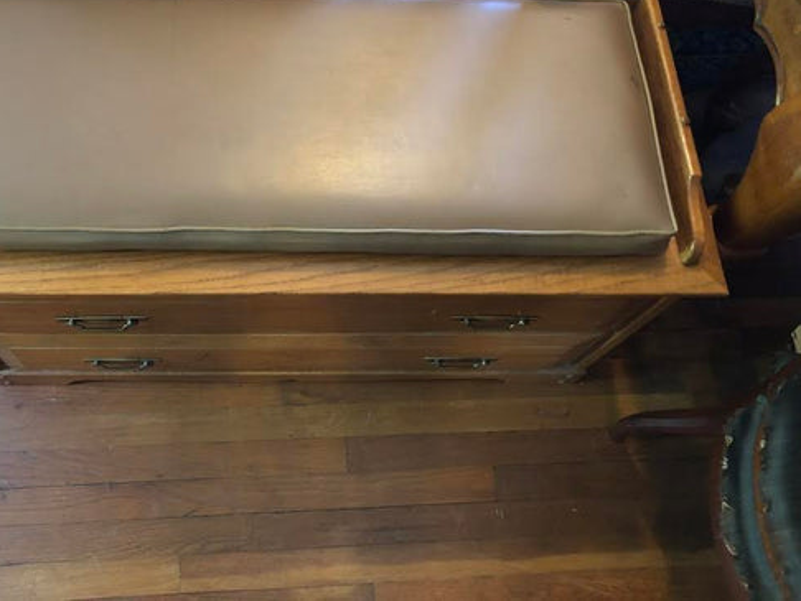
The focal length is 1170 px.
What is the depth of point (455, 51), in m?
1.593
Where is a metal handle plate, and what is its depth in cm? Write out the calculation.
Position in the image: (101, 323)
Endpoints: (56, 321), (147, 320)
Apparent size = sqrt((147 - 56)^2 + (321 - 320)^2) = 91 px
True size ≈ 12.9 cm
Depth = focal length * true size / apparent size = 1170 * 12.9 / 91 = 165.9 cm
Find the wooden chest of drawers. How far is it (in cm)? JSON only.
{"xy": [300, 288], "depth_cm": 151.1}
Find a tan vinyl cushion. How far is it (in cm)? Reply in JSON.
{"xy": [284, 122], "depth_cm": 152.8}
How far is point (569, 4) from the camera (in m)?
1.647
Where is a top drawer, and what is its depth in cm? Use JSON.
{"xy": [294, 315], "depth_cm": 165.7}
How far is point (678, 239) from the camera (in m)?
1.546
